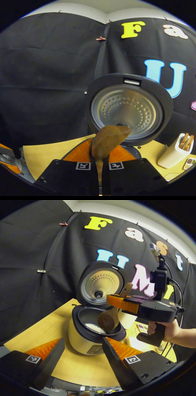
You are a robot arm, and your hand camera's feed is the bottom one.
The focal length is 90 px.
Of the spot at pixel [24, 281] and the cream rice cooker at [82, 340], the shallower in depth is the cream rice cooker at [82, 340].
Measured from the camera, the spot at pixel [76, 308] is 0.390 m away.
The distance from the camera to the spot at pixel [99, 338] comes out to 0.262 m.
